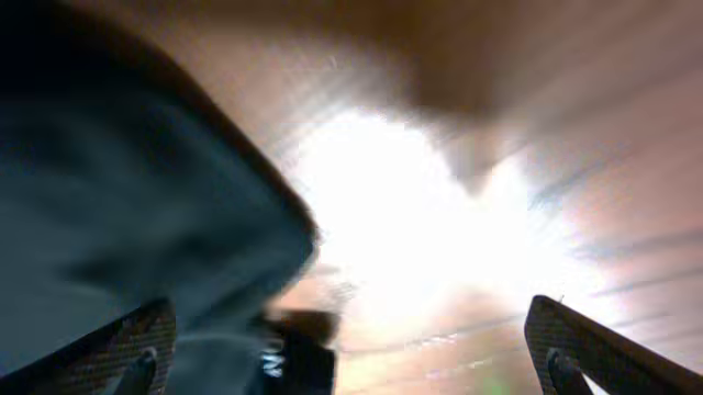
5.1 centimeters forward along the gripper axis — would that still leave it short of the fabric @ (145, 217)?
Nope

Give the lateral move that would center the gripper on the fabric @ (145, 217).
6.9 centimeters to the left

In the gripper's own coordinates, how far up or down is the fabric @ (145, 217) from its approach axis?
1.4 centimeters up

